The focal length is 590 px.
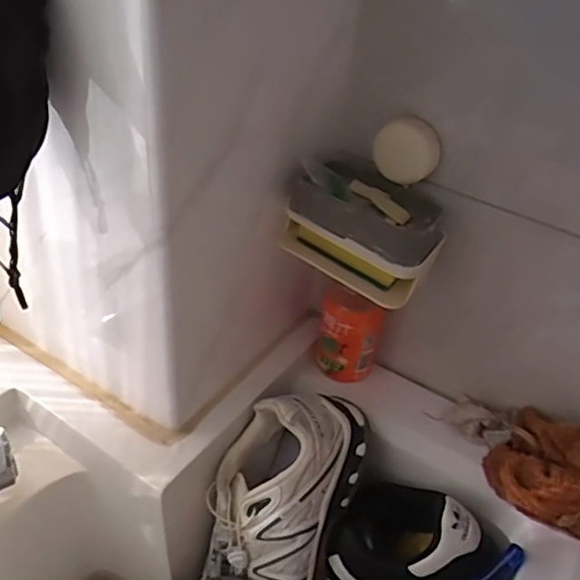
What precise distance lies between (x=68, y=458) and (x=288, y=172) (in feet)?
1.101

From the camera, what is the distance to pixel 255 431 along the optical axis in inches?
22.41

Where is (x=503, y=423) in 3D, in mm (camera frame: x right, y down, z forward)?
(214, 134, 589)

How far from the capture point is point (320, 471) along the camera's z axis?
1.763 feet

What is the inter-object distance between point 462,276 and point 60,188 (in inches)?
15.24

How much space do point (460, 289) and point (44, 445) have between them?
434mm

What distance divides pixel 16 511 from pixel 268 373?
0.282 m

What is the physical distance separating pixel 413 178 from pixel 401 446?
270mm

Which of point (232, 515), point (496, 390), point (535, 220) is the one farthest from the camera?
point (496, 390)

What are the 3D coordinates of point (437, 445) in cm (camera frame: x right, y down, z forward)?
(15.0, 15.8, 60.0)

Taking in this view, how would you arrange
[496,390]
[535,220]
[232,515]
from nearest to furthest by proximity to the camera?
[535,220] → [232,515] → [496,390]

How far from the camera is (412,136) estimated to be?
0.512 meters

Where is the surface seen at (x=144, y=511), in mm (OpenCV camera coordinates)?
(-130, 197, 528)

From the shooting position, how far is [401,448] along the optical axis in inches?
23.66

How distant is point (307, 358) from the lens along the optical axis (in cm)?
66.8

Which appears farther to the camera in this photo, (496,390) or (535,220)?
(496,390)

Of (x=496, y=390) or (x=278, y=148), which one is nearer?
(x=278, y=148)

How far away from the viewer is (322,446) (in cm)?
54.1

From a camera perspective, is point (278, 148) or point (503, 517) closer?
point (278, 148)

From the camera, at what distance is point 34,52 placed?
36.9cm

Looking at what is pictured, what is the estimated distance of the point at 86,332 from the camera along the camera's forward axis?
59.3 centimetres

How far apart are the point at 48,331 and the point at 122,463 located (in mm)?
176

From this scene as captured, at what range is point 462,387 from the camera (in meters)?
0.649
